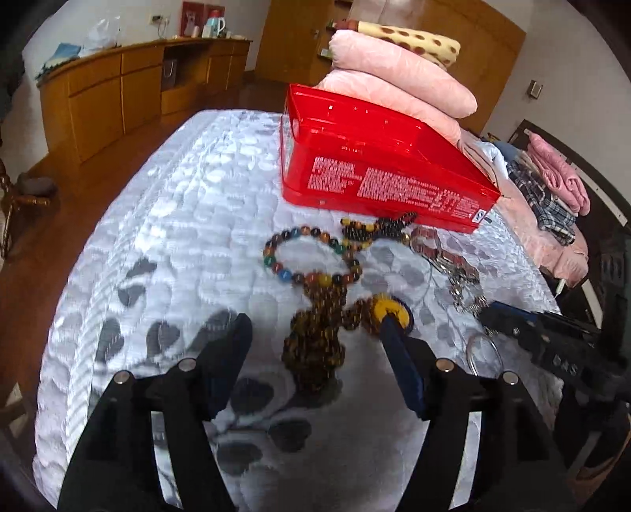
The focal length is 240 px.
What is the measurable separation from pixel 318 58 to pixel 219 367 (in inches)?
159.07

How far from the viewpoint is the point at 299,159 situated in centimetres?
17.4

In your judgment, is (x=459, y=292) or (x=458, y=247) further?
(x=458, y=247)

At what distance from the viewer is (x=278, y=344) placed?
0.125 metres

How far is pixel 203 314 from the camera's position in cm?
12.3

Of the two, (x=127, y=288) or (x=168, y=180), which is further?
(x=168, y=180)

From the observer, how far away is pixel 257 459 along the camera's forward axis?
81mm

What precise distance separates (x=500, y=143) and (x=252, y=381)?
2.540 m

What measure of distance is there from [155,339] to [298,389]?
80 millimetres

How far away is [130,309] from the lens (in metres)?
0.108

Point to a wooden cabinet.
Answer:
(138, 90)

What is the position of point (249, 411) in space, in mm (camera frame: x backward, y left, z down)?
(-96, 33, 73)

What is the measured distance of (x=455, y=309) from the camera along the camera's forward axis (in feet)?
0.576

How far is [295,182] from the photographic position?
7.45 inches

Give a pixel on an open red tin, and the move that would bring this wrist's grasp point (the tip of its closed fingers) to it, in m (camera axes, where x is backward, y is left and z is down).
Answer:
(394,189), offset (-0.071, -0.069, -0.097)

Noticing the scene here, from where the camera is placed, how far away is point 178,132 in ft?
0.840

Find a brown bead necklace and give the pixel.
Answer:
(315, 346)

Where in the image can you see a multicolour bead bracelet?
(276, 252)

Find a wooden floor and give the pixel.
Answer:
(79, 197)

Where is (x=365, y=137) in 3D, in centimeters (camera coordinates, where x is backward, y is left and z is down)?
(-37.6, -8.3, -21.0)

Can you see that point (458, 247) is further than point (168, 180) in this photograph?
Yes

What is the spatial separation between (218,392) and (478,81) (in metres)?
3.909
